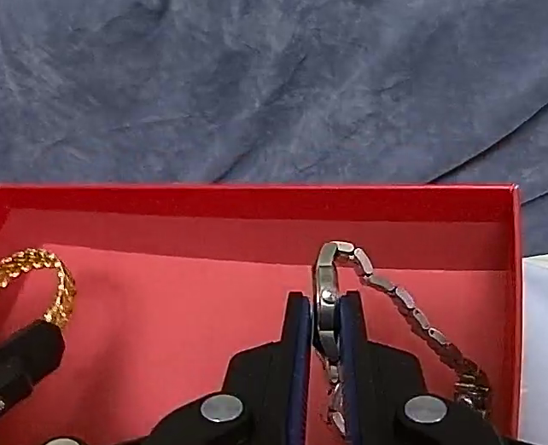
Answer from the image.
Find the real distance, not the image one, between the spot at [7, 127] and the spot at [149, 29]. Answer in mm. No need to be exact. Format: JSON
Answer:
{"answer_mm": 407}
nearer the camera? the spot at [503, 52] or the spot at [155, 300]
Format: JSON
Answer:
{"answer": "spot at [155, 300]"}
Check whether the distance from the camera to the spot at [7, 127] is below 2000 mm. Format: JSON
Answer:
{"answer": true}
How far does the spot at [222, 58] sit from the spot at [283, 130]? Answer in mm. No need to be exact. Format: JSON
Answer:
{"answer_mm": 127}
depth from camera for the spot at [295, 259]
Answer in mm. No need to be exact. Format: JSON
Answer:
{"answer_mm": 213}
